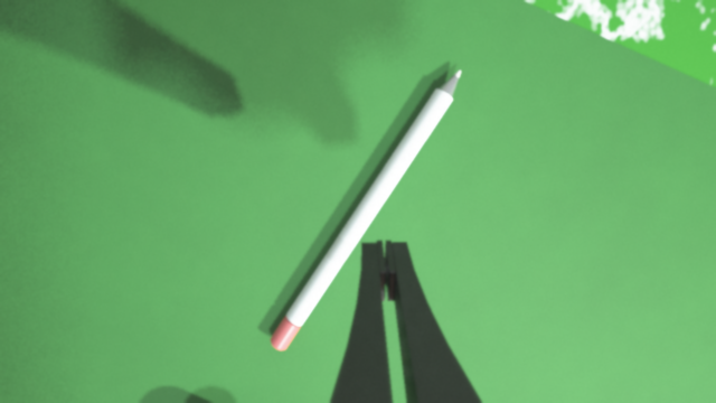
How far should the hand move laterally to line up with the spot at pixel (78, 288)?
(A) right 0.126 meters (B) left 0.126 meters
(B)

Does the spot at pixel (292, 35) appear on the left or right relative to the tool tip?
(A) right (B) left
(B)

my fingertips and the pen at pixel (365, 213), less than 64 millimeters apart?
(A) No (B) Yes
(B)

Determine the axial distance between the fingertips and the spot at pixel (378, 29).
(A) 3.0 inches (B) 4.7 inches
(A)

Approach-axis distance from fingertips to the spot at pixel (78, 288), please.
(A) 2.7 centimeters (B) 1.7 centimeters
(A)

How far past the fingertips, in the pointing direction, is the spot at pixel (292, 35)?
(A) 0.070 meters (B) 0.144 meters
(A)

